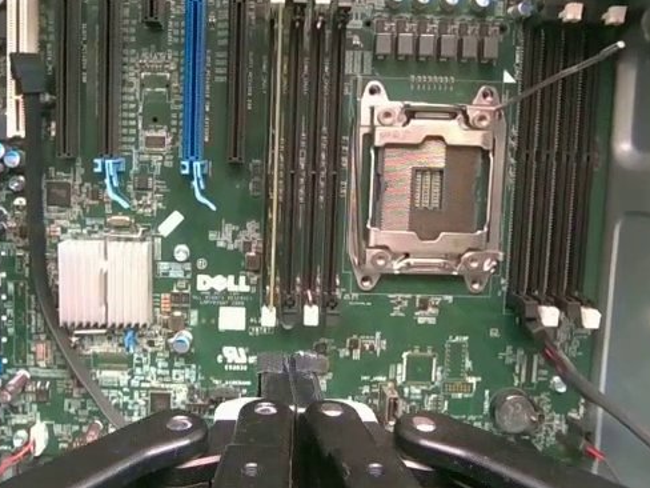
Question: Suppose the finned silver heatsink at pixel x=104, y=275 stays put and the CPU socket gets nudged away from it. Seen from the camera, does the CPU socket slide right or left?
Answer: right

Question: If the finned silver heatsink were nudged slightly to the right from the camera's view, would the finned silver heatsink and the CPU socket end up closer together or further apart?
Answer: closer together

